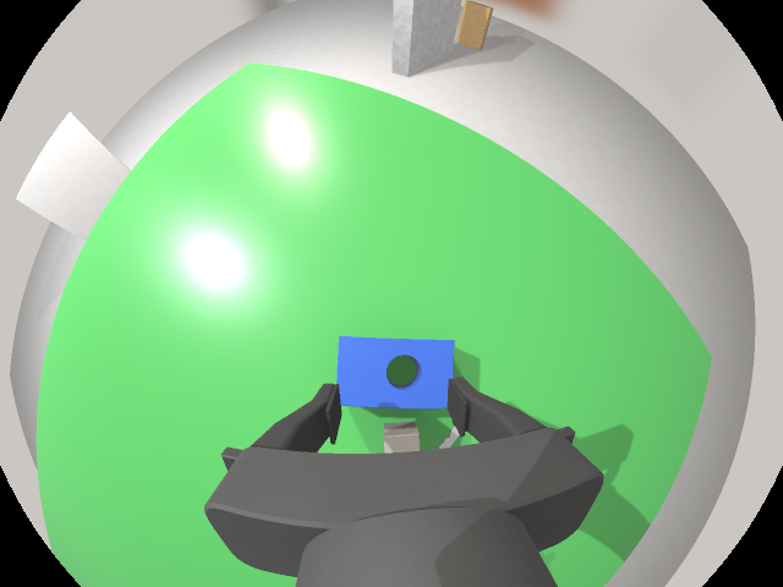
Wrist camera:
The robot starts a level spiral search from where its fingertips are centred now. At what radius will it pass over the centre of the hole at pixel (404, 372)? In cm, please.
About 1.5 cm
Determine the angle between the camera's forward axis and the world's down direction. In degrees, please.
About 14 degrees
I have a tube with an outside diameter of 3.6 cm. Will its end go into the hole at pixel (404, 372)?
No
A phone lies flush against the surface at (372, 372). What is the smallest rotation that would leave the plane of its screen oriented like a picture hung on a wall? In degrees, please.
About 90 degrees
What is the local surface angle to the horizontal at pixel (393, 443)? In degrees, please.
About 1 degree
